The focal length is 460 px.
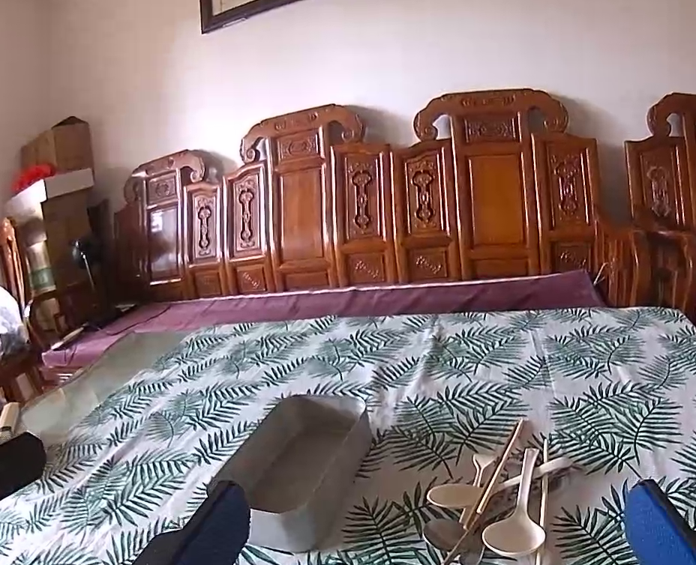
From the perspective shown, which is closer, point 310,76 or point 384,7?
point 384,7

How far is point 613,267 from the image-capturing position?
1.089 m

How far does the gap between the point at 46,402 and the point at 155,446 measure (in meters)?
0.466

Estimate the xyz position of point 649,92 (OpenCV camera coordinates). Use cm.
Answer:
(98.6, -71.5, 125.9)

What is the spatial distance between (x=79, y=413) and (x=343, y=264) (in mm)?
1079

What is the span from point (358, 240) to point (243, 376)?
928 mm

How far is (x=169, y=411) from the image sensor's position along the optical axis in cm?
72.1

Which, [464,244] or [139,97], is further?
[139,97]

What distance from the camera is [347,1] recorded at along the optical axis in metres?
1.555

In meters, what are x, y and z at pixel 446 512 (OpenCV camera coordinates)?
(0.091, 0.222, 0.402)

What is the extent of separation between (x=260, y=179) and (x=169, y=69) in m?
0.777

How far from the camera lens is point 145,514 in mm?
471

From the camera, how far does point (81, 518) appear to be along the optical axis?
0.474 metres

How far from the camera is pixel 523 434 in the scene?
1.626ft

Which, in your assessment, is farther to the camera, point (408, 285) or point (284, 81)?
point (284, 81)

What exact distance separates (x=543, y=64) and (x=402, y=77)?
19.58 inches

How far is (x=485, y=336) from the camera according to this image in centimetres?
78.7

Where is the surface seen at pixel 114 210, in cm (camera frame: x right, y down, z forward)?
(-120.6, -40.2, 214.5)

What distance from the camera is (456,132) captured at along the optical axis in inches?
59.05

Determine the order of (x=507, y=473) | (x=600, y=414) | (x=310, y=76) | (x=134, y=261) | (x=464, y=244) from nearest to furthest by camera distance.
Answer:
1. (x=507, y=473)
2. (x=600, y=414)
3. (x=464, y=244)
4. (x=310, y=76)
5. (x=134, y=261)

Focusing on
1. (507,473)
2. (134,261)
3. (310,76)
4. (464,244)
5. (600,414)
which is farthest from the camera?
(134,261)

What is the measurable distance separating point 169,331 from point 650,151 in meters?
1.567

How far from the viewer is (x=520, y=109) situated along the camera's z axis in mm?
1404
